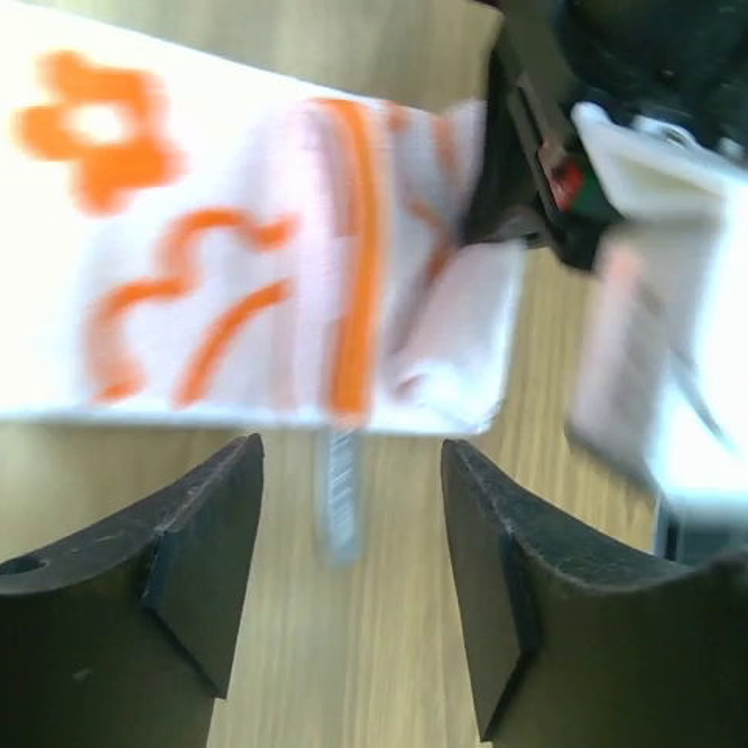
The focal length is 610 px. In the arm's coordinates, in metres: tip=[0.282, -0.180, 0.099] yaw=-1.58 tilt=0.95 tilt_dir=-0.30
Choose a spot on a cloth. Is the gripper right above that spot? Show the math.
Cloth: pixel (137, 229)
Going straight down, the gripper lands at: (276, 427)
Error right in the image: about -0.049 m
Error up in the image: about 0.069 m
Image right, in the arm's axes = (cos(yaw), sin(yaw)) = (cos(-1.58), sin(-1.58)) = (-0.009, -1.000)
Image up, in the arm's axes = (-sin(yaw), cos(yaw)) = (1.000, -0.009)
Move = error right * image right + error up * image up = -0.049 * (-0.009, -1.000) + 0.069 * (1.000, -0.009) = (0.069, 0.048) m
New position = tip + move = (0.282, -0.180) + (0.069, 0.048) = (0.351, -0.132) m
Length of the move = sqrt(0.069^2 + 0.048^2) = 0.084 m
Lined up (within 0.02 m)? 0.084 >= 0.02, so no
